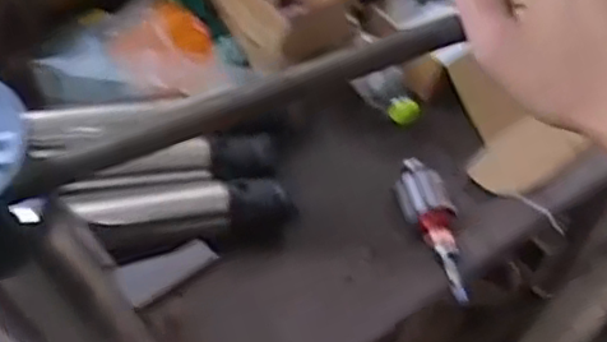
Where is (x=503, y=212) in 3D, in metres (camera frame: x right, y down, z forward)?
(0.233, 0.049, 0.909)

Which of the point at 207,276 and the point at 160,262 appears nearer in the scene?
the point at 160,262

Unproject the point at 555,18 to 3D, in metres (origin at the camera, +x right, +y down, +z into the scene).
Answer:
(0.108, -0.066, 0.335)

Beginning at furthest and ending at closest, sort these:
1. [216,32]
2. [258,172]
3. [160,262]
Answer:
[216,32], [258,172], [160,262]

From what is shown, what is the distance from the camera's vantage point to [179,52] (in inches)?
34.79

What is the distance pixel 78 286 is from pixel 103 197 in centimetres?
38.3

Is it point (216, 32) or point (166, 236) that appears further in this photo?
point (216, 32)

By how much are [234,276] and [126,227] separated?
12.2 centimetres

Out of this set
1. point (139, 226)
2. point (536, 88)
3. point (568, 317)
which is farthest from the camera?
point (568, 317)

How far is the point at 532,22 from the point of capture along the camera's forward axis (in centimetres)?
33.9

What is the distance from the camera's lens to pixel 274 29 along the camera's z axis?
2.875 feet

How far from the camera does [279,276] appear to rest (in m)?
0.826

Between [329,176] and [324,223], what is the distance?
0.065 meters

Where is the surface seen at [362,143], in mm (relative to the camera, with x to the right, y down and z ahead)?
(72, -33, 938)

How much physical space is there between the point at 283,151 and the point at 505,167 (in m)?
0.269

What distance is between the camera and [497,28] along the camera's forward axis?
345 millimetres

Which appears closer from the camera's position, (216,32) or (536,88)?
(536,88)

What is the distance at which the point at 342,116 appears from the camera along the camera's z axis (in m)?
0.941

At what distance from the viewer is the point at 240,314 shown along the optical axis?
79.6cm

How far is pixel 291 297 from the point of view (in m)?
0.834

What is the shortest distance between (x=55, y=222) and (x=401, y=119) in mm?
657

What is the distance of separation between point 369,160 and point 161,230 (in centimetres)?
28.1

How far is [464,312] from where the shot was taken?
1.447 meters
